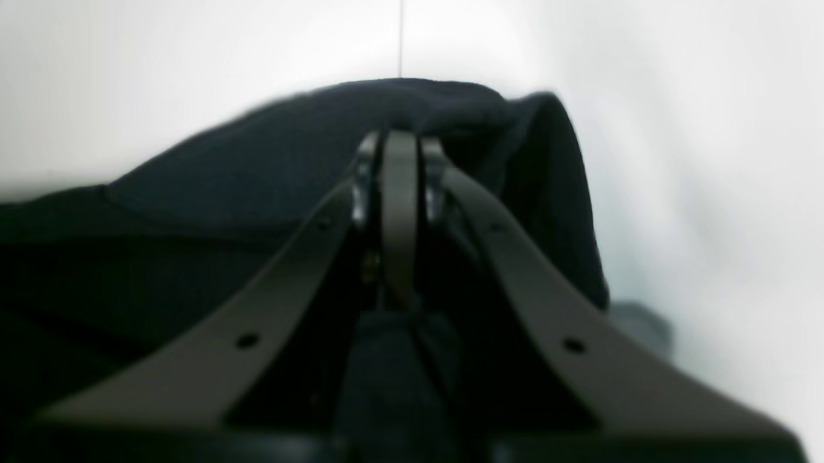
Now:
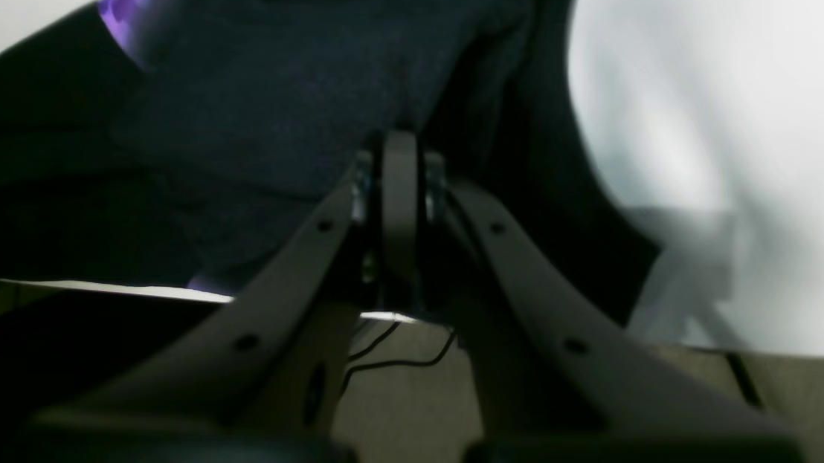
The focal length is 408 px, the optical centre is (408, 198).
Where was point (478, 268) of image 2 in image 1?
on the gripper
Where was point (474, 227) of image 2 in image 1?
on the gripper
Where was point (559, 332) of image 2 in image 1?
on the gripper
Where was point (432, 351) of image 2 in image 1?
out of view
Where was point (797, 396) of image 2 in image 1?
out of view
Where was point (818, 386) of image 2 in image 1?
out of view
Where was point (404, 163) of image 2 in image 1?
on the gripper
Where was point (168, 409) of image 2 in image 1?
on the gripper
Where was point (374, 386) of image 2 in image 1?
out of view
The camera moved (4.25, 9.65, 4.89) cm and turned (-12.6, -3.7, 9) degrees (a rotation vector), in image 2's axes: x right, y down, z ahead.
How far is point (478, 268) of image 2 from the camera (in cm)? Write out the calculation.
Match in image 1: it moves with the camera, so can't triangulate
Estimated depth: about 7.8 cm
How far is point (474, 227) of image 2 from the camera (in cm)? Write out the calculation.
Match in image 1: it moves with the camera, so can't triangulate
Estimated depth: about 8.4 cm
